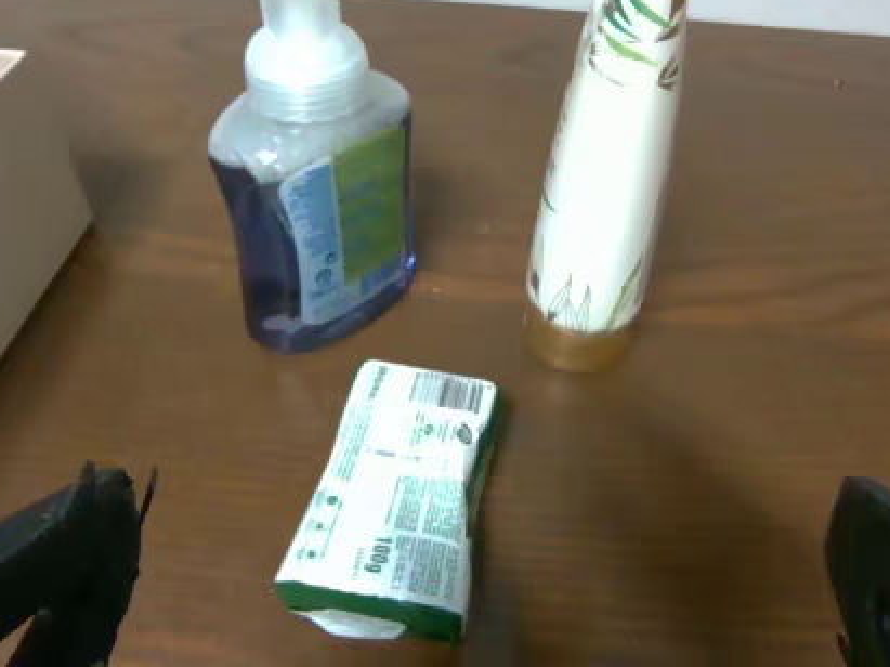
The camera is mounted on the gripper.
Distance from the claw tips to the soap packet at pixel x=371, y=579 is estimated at 5 inches.
